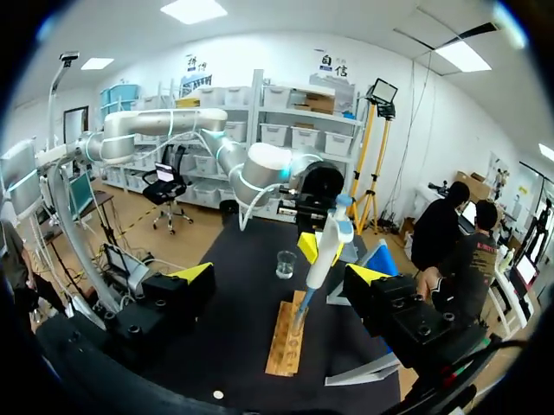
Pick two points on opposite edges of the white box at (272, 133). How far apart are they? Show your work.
Actual span ≈ 24.7 cm
Endpoints: (261, 133), (285, 135)
Span in pixels = √((285 - 261)² + (135 - 133)²) = 24 px
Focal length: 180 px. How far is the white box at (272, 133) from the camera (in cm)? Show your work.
Depth = focal length · actual span / span in pixels = 180 · 24.7 / 24 = 185.2 cm
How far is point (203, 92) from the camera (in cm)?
171.6
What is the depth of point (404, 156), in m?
2.10
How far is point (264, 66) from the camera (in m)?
1.93
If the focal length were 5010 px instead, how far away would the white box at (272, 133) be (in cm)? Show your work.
Depth = focal length · actual span / span in pixels = 5010 · 24.7 / 24 = 5156.1 cm
